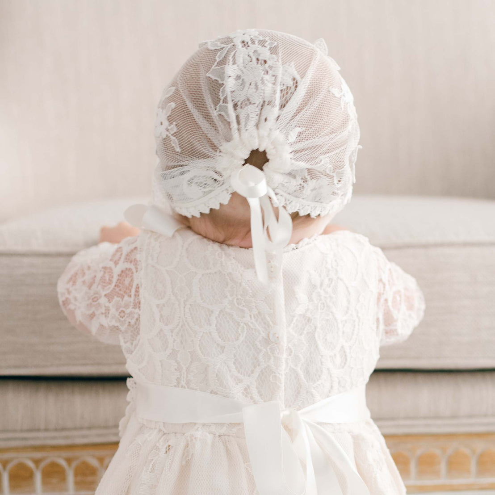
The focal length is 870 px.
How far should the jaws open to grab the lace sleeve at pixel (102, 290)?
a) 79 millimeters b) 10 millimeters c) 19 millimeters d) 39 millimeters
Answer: a
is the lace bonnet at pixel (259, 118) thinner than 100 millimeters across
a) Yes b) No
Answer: b
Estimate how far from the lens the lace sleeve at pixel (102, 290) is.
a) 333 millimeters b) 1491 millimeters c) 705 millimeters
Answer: c
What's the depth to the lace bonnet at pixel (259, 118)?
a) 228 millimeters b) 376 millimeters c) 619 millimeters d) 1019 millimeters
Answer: c
